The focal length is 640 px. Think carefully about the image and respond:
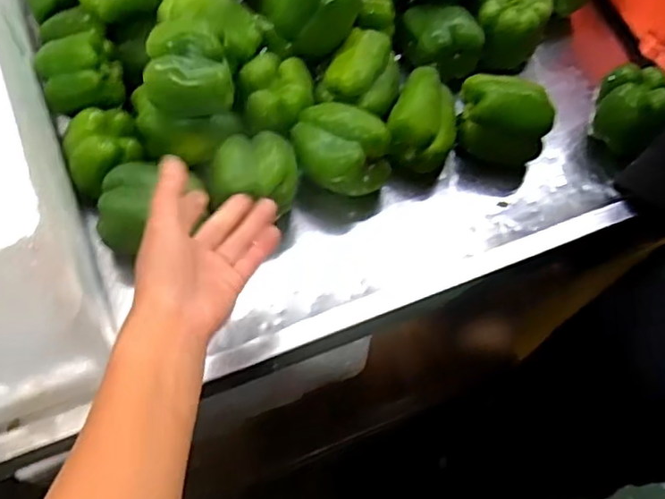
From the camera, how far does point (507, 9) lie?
66.8 cm

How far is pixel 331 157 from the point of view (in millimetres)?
575

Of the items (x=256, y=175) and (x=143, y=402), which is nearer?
(x=143, y=402)

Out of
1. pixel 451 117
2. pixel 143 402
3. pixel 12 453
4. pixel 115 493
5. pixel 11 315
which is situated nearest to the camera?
pixel 115 493

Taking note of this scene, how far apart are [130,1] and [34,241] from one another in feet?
1.22

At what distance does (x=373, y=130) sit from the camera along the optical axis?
577 millimetres

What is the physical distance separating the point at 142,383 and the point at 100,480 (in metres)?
0.06

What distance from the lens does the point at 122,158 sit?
0.58m

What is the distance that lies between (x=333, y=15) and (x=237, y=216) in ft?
0.80

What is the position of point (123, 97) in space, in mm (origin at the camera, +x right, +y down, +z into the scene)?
(-209, -150, 628)

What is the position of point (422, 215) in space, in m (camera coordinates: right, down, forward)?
(0.088, -0.033, 0.649)

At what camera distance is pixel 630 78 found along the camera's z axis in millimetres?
640

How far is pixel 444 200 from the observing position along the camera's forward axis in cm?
65.2

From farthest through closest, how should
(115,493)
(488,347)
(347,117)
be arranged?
(488,347) → (347,117) → (115,493)

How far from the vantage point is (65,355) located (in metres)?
0.44

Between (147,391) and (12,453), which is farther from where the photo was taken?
(12,453)

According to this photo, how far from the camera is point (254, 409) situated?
105.5 cm

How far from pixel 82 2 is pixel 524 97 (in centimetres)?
43.3

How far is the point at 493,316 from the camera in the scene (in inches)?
44.85

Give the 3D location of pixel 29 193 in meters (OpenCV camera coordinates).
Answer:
(-0.165, -0.030, 0.338)

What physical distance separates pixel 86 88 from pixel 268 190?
0.672 feet

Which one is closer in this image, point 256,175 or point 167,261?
point 167,261

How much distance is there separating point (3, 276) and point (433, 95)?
0.42 meters
